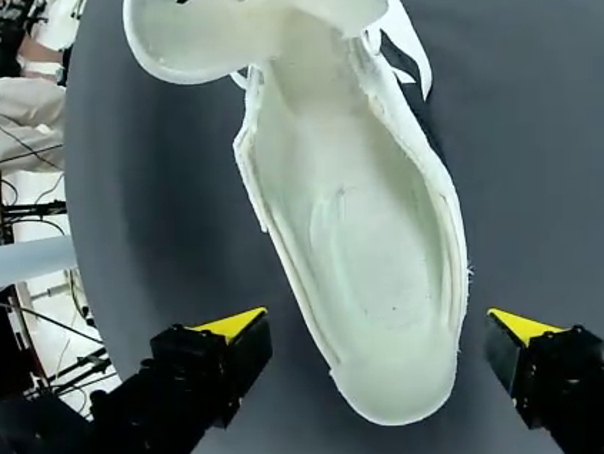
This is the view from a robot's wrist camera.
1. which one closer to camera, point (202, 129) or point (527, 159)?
point (527, 159)
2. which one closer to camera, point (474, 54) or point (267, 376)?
point (474, 54)
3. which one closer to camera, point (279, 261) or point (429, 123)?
point (429, 123)
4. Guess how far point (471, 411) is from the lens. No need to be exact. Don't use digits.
one hundred ninety-one millimetres
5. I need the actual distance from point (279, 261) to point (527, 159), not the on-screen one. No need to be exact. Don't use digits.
one hundred ninety-four millimetres
